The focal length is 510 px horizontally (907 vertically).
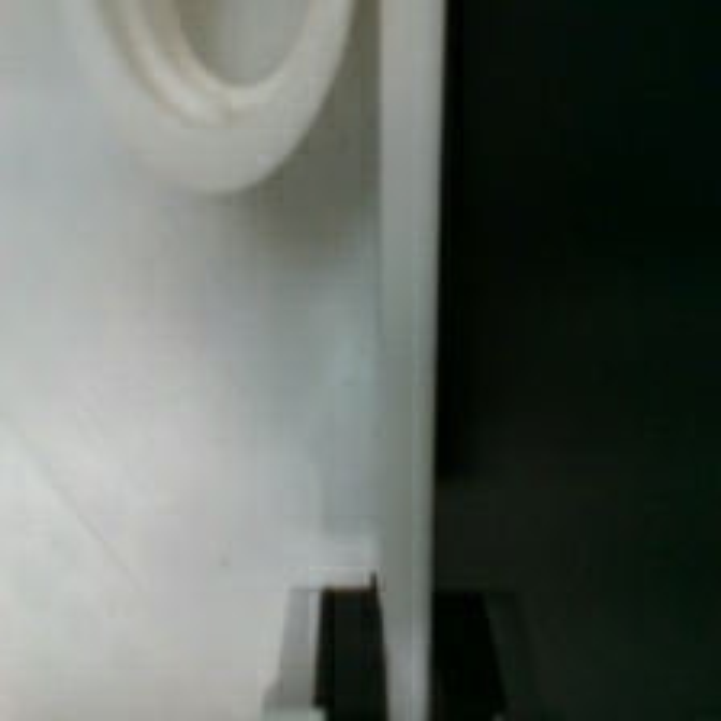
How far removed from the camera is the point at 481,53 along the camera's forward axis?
0.298 ft
